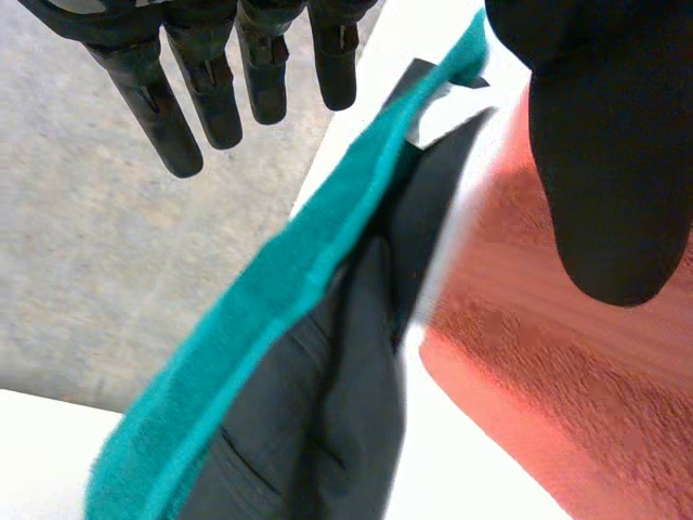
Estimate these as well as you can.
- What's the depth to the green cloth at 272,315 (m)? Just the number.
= 0.25
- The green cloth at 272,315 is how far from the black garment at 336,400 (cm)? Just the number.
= 7
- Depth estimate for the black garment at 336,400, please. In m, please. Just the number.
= 0.22
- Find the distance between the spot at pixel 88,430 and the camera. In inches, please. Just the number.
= 20
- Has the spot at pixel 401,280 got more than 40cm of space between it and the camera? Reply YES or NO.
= NO
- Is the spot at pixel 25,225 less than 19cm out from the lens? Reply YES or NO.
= NO
